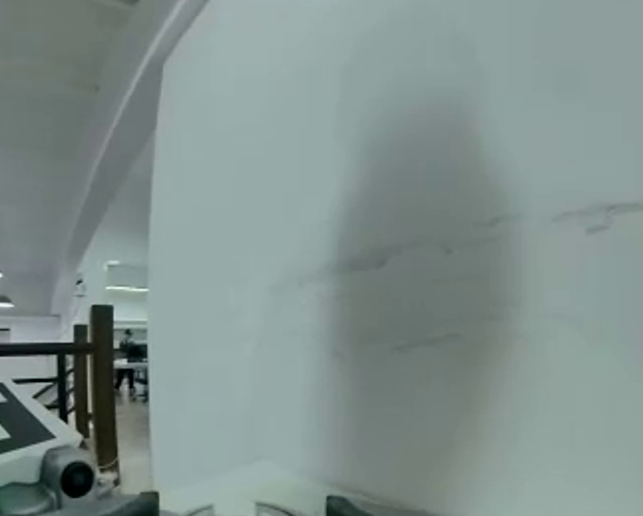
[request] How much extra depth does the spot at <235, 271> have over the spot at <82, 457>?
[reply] about 46.1 cm
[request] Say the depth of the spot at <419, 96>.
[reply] about 37.5 cm
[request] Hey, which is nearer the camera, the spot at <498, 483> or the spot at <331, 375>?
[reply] the spot at <498, 483>
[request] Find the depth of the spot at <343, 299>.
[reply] about 38.8 cm
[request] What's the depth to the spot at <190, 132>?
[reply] about 80.8 cm
